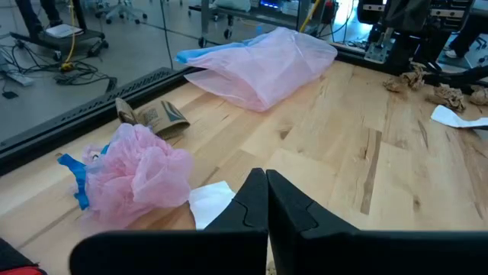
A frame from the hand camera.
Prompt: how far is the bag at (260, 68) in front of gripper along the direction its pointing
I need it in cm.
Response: Something like 38cm.

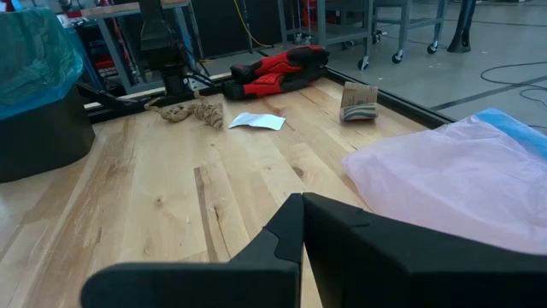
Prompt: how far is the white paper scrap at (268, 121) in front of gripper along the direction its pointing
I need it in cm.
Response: Something like 42cm.

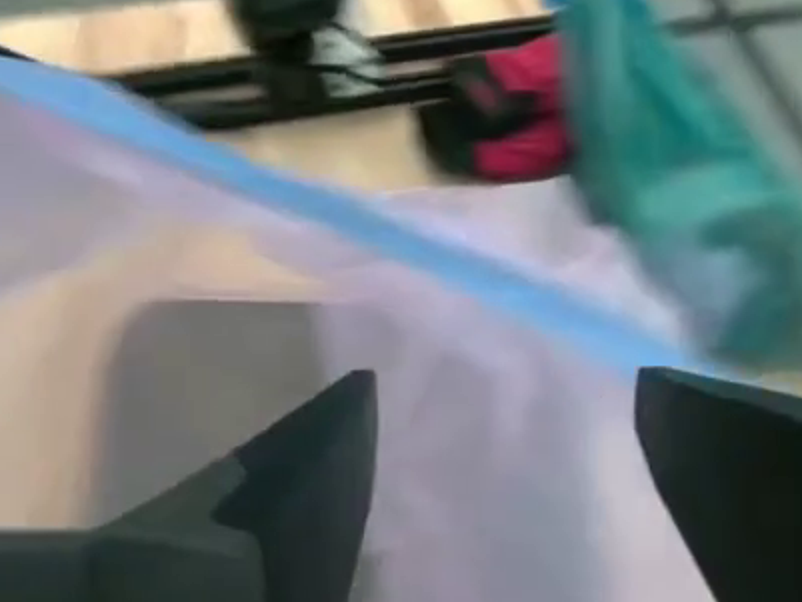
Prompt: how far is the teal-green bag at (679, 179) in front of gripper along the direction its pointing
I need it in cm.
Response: Something like 38cm.

